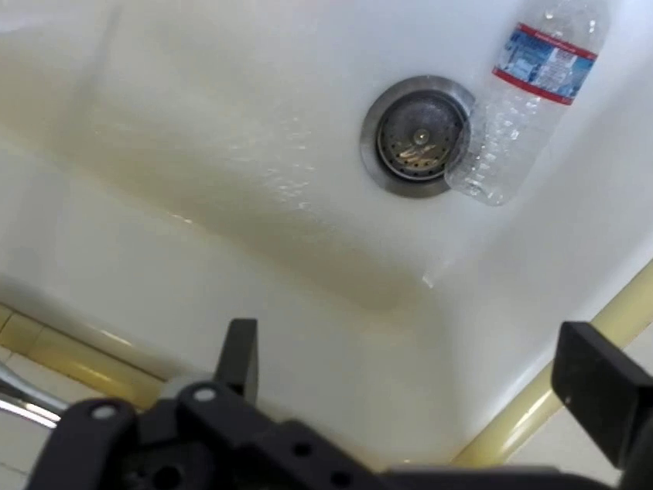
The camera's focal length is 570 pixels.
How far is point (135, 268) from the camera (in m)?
0.497
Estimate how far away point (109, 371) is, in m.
0.444
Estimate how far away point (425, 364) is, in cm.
54.7
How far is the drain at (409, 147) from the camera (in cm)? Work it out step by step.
Physical size ≈ 10.9 cm
Edges: (388, 190), (444, 78)
Size in pixels = √((444 - 388)² + (190 - 78)²) = 125 px
Distance = focal length × physical size / size in pixels = 570 × 10.9 / 125 = 49.7 cm
